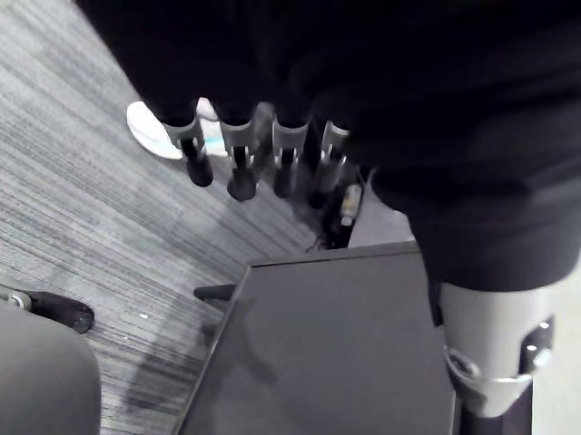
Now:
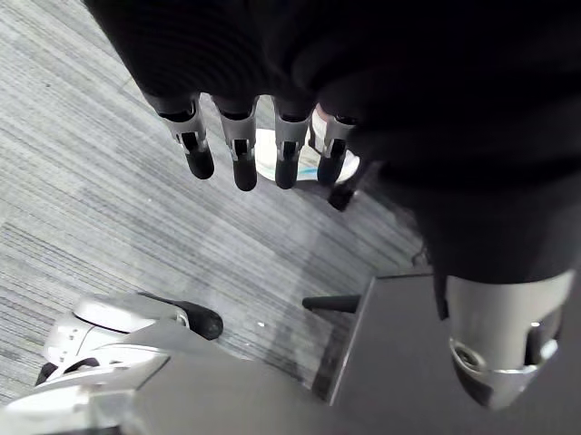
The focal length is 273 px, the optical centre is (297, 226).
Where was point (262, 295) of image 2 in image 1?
[146, 285]
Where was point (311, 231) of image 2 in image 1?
[207, 220]
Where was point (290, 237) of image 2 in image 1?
[183, 224]
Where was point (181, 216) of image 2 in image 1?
[41, 192]
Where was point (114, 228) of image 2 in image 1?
out of view
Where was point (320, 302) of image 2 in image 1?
[209, 290]
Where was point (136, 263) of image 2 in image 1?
out of view
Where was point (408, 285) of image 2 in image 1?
[277, 271]
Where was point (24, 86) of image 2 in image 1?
out of view
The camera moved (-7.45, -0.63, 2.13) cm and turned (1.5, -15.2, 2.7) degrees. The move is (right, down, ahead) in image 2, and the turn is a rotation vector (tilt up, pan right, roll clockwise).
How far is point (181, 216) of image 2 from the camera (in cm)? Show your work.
Same point in image 1: (41, 192)
Lens distortion: small
Corrected for the turn = (41, 192) rotated by (-1.5, 15.2, -2.7) degrees = (152, 213)
Shift in x = 152 - 181 = -29 px
Pixels from centre = 152 - 297 = -145 px
Depth = (focal length · move right - pixels from centre · move ahead) / shift = (273 · (-7.45) - (-145) · 2.13) / (-29) = (-2033.85 - (-308.85)) / (-29) = -1725 / (-29) = 59.5 cm
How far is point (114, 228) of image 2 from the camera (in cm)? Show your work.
Same point in image 1: out of view, so can't triangulate
Depth by eye ≈ 53.0 cm
